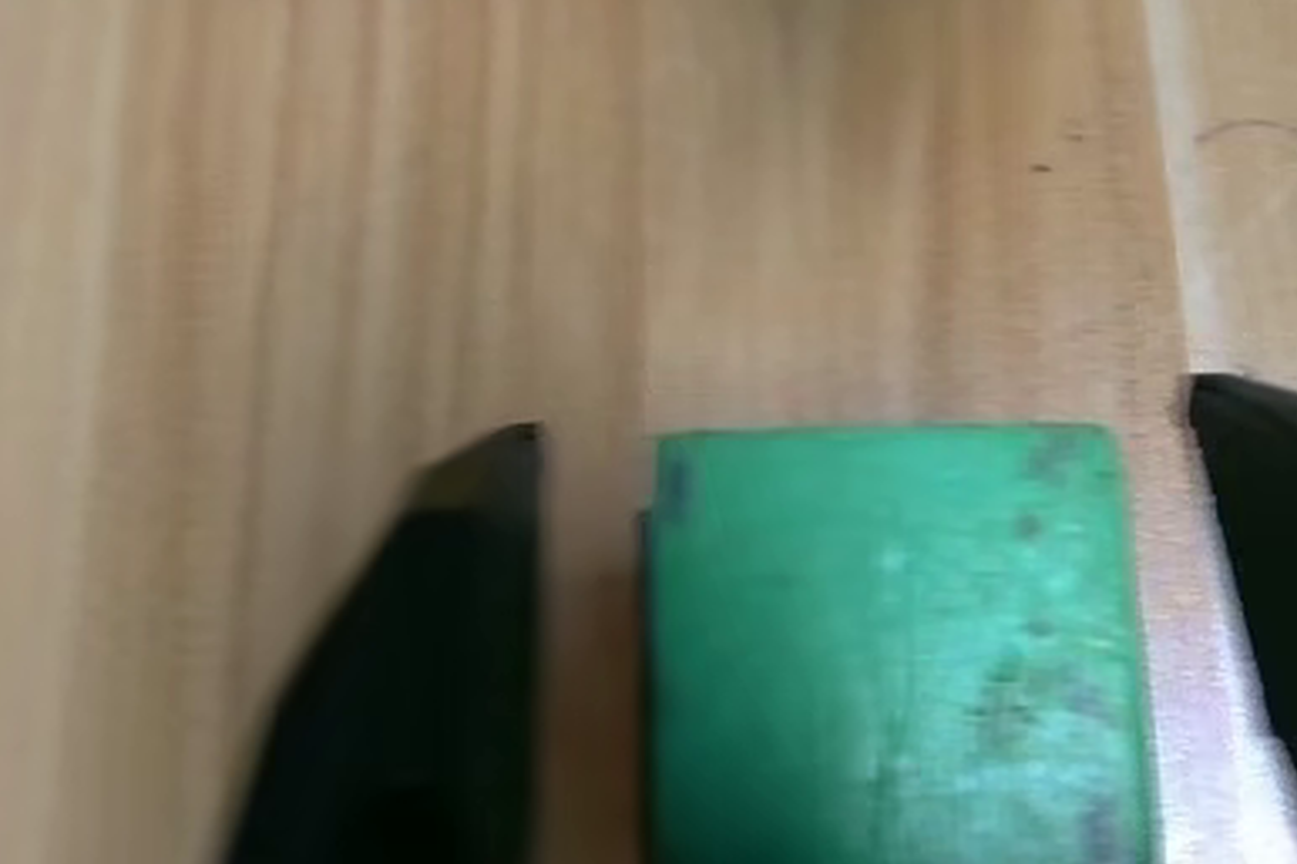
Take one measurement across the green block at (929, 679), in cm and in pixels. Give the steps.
Real span ≈ 4.3 cm
Opposite edges: (652, 685), (1139, 675)
Span in the image = sqrt((1139 - 652)^2 + (685 - 675)^2) = 487 px
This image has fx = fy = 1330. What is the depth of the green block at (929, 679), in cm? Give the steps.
Distance = focal length * real span / span in the image = 1330 * 4.3 / 487 = 11.7 cm
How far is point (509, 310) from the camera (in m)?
0.202
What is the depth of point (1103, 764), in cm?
11.4
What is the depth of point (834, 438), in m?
0.123
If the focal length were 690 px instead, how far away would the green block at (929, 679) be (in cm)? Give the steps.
Distance = focal length * real span / span in the image = 690 * 4.3 / 487 = 6.1 cm
